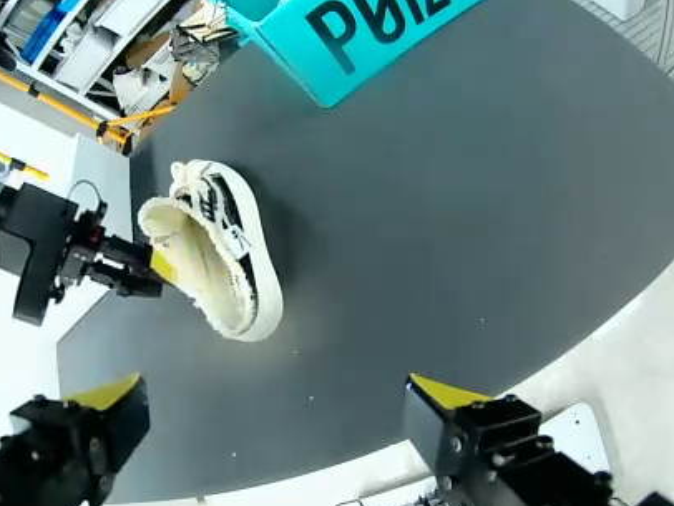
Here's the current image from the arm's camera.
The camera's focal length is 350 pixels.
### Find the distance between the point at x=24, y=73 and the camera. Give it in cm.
136.9

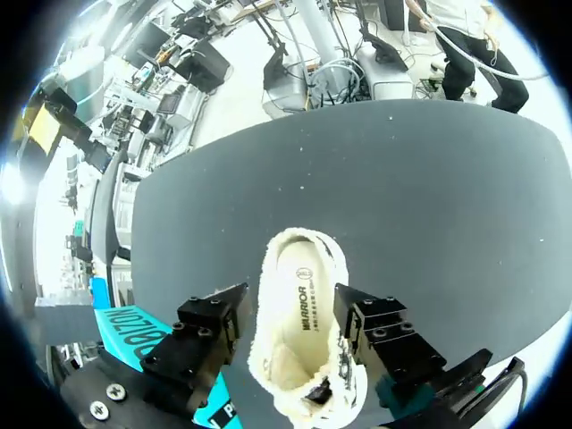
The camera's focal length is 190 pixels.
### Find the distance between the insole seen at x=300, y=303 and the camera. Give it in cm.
17.9

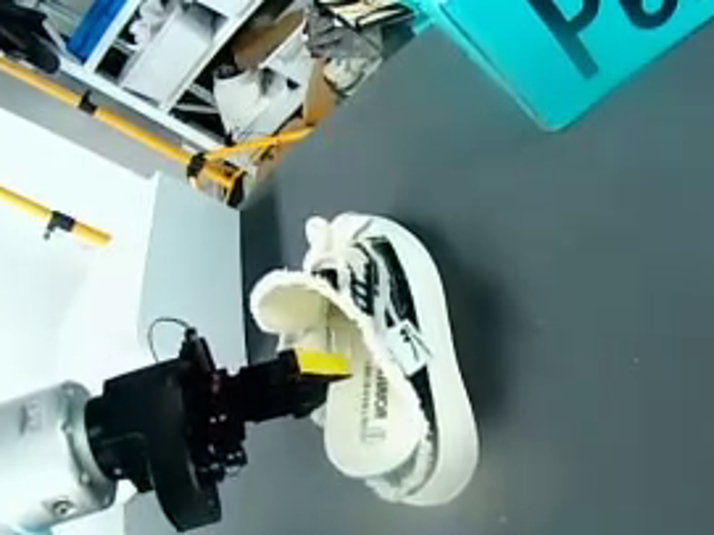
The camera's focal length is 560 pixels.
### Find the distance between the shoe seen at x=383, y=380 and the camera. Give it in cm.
36.5

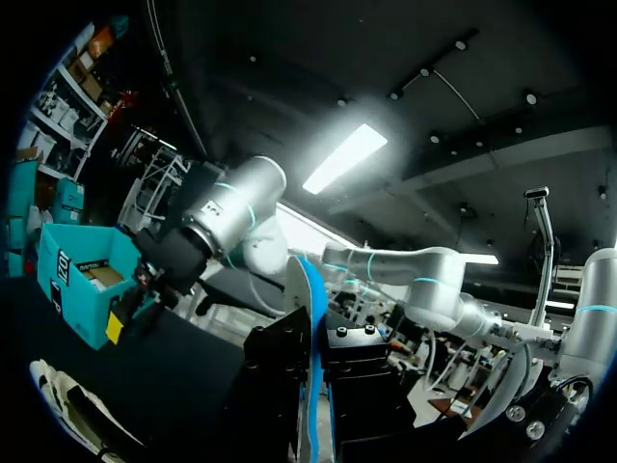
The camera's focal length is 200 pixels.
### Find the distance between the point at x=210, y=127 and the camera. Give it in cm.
335.8

